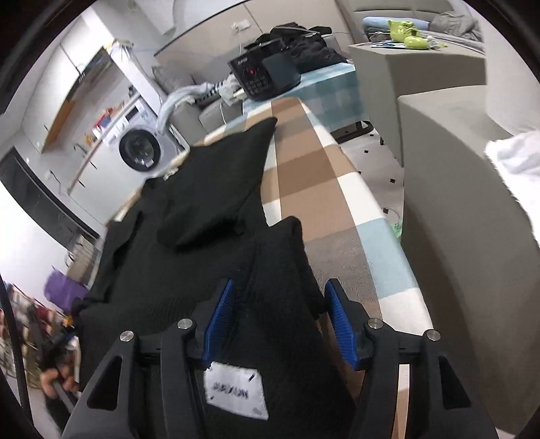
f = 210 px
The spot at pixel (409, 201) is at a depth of 30.2 cm.
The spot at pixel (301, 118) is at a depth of 37.4 cm.
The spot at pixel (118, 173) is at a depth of 211.4 cm.
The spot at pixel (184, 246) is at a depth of 27.7 cm.
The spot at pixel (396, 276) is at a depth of 14.9 cm.
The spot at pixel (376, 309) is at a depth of 14.2 cm.
